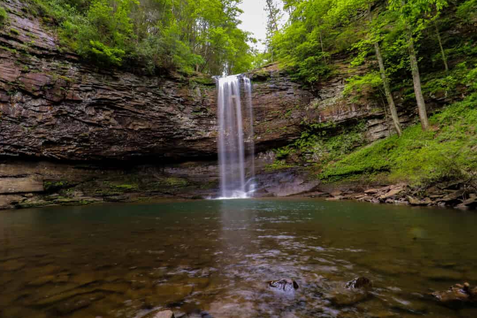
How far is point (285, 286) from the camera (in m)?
2.510
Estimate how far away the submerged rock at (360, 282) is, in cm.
244.1
